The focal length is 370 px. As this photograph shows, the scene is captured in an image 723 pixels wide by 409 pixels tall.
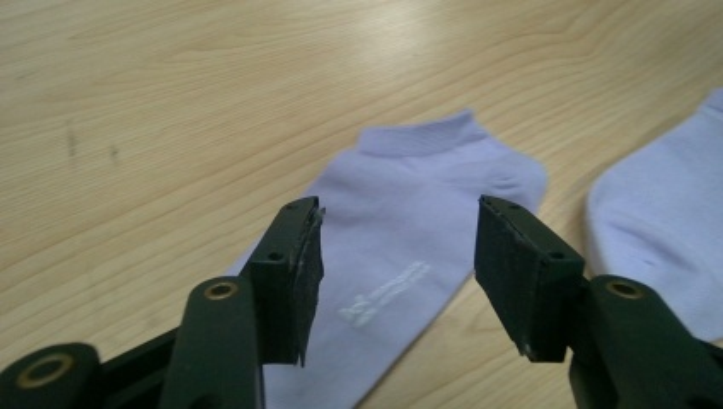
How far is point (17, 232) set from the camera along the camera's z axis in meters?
0.18

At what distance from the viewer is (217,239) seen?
0.574ft

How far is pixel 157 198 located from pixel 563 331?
0.18 metres

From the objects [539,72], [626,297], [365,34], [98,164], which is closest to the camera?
[626,297]

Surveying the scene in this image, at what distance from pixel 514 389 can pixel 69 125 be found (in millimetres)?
265

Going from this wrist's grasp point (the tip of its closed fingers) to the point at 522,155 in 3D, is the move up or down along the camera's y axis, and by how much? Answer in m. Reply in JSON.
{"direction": "up", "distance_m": 0.032}

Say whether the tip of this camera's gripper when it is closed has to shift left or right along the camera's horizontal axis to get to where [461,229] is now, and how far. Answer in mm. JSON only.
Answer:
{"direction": "right", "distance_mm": 36}

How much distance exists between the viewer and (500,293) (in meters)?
0.09

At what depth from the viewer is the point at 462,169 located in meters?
0.18

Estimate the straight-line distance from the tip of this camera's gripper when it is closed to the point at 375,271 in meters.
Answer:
0.05

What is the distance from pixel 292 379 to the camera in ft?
0.44

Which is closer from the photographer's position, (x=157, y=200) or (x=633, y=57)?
(x=157, y=200)

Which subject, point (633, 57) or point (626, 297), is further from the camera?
point (633, 57)

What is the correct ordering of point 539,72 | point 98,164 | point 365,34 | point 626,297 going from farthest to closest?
point 365,34
point 539,72
point 98,164
point 626,297

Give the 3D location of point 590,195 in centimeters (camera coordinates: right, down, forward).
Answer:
(10.9, -0.5, 17.5)

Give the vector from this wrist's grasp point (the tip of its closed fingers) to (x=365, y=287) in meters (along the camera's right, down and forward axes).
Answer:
(-0.008, 0.027, 0.042)

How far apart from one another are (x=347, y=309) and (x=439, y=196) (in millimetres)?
69

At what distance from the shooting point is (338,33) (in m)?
0.25

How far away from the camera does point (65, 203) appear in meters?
0.19

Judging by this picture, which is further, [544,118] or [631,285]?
[544,118]

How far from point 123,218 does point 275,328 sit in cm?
14.8

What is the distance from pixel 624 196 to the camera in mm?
176

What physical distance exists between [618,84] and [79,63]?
1.109 ft

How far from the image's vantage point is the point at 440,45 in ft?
0.79

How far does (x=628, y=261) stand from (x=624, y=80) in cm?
12.5

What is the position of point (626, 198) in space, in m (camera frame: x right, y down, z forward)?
(0.127, -0.003, 0.176)

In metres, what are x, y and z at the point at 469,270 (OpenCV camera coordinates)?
(0.047, 0.029, 0.162)
